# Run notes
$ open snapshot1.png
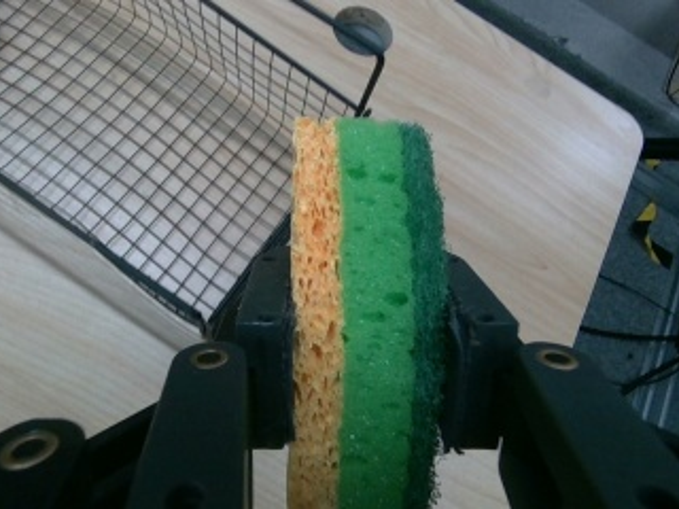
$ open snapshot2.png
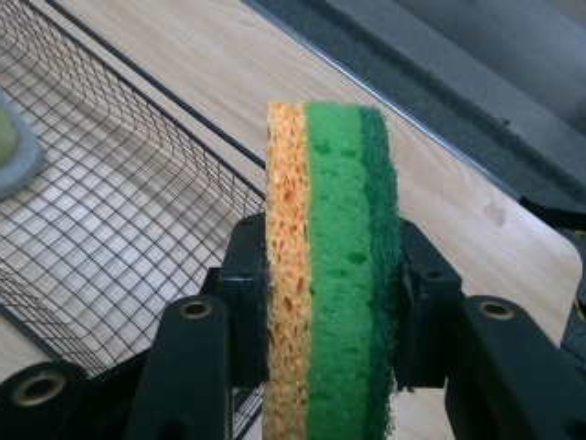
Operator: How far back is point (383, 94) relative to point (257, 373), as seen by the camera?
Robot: 1114 millimetres.
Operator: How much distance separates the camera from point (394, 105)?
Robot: 1170 millimetres.
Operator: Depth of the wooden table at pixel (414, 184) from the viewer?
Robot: 381 millimetres.
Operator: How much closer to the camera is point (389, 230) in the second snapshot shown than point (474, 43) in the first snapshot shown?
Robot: 307 millimetres.
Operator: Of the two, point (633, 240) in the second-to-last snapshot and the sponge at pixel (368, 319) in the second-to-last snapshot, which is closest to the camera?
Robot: The sponge at pixel (368, 319) in the second-to-last snapshot.
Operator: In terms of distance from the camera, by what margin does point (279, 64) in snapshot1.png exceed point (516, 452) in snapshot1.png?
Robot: 263 millimetres.
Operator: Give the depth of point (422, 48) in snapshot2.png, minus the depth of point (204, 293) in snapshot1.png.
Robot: 1041 millimetres.
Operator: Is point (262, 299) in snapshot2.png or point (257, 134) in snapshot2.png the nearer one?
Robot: Point (262, 299) in snapshot2.png.
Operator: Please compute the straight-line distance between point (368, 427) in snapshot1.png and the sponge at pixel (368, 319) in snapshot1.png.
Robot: 18 millimetres.
